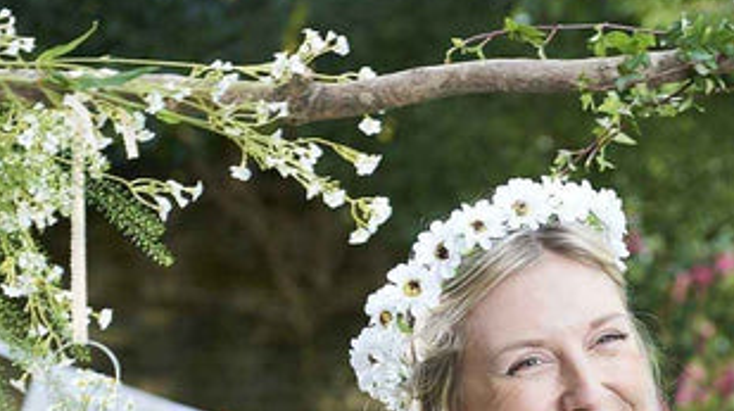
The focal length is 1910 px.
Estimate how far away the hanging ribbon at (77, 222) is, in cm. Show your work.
Edge pixels: (76, 101), (79, 343)
Real size: about 24.9 cm
Size in pixels = sqrt((79 - 76)^2 + (343 - 101)^2) = 242 px
Depth = focal length * real size / size in pixels = 1910 * 24.9 / 242 = 196.5 cm
